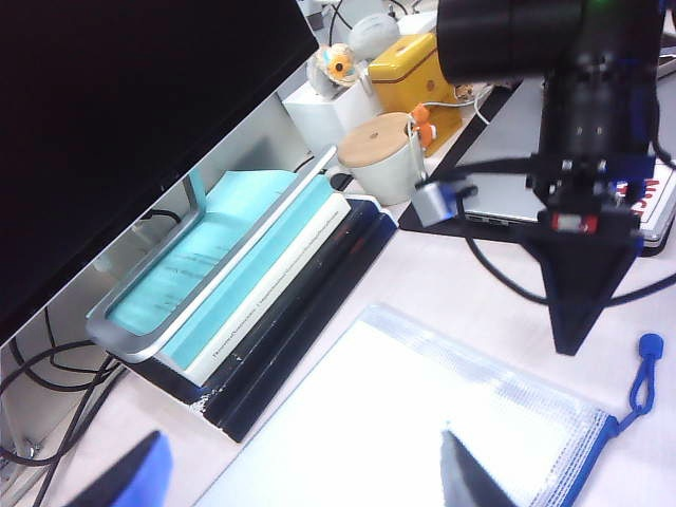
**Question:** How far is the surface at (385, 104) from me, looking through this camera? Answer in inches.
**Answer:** 25.2 inches

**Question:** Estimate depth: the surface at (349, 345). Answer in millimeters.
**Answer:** 466 millimeters

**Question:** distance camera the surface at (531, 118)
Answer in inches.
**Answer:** 22.2 inches

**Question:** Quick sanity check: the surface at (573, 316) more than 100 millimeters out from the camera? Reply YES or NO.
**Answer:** YES

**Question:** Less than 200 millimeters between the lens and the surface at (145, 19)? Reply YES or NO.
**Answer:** NO

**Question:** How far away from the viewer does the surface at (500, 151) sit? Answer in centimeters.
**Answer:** 54.5 centimeters

